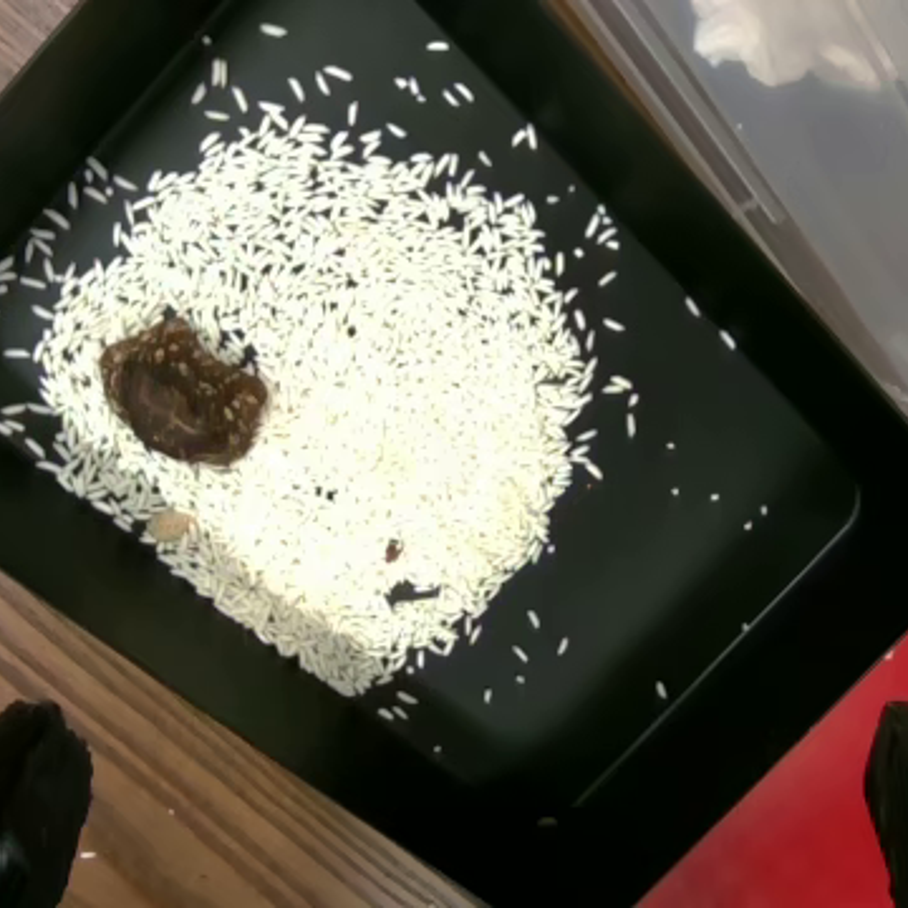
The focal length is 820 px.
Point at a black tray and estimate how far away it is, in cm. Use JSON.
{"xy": [553, 790], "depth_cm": 28.5}
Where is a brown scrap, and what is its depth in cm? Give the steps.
Location: (187, 399)
Edge pixels: (117, 344), (249, 449)
Apparent size = √((249 - 117)² + (449 - 344)²) = 169 px
Actual size ≈ 4.6 cm
Depth = focal length · actual size / apparent size = 820 · 4.6 / 169 = 22.3 cm
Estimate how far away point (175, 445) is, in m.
0.220
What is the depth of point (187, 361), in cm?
22.6
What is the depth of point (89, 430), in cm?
23.0
